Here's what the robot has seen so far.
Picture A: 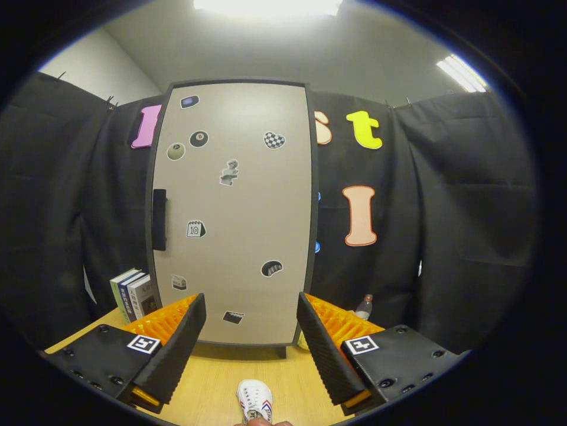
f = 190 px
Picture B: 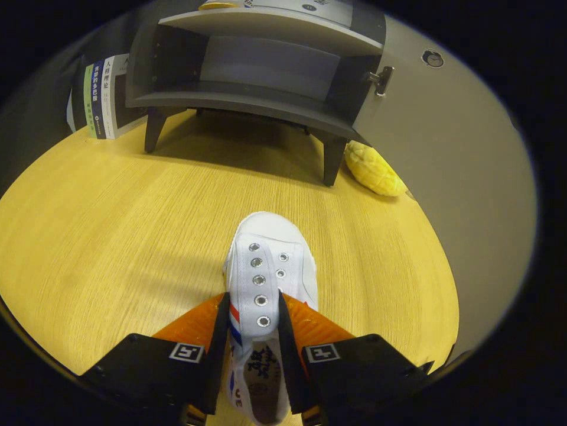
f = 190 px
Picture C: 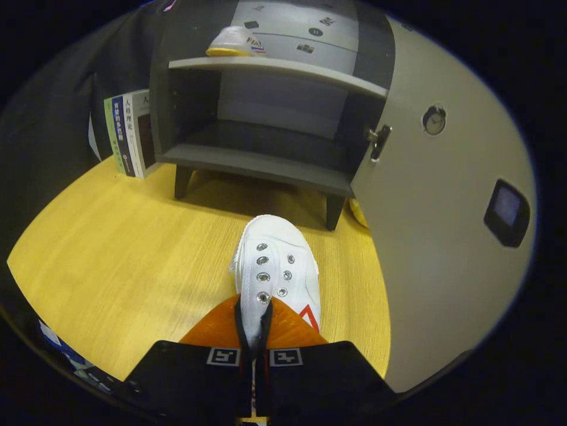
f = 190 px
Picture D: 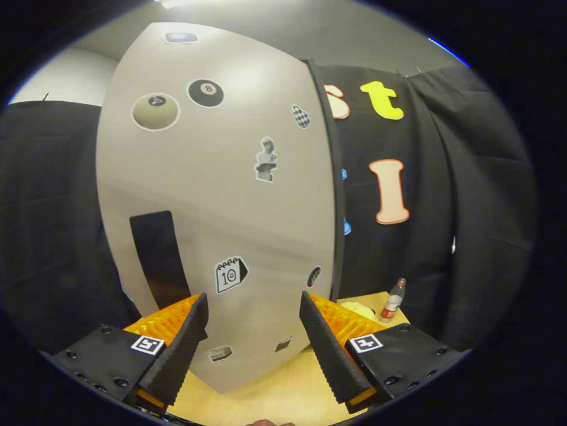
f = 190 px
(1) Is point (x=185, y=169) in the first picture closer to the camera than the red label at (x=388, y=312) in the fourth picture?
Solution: Yep.
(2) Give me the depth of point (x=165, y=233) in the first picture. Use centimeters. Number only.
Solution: 36.3
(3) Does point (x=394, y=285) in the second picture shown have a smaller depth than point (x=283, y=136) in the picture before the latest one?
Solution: Yep.
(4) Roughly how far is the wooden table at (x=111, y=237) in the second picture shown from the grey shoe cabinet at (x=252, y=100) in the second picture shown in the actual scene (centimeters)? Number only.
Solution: 26.7
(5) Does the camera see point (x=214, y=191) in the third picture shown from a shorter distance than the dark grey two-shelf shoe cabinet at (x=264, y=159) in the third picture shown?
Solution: Nope.
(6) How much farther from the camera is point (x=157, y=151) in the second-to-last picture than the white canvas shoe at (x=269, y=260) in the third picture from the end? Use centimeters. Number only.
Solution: 13.2
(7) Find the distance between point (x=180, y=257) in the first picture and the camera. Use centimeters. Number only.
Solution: 36.8
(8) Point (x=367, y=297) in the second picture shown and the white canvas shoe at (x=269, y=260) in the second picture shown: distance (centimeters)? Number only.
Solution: 14.6
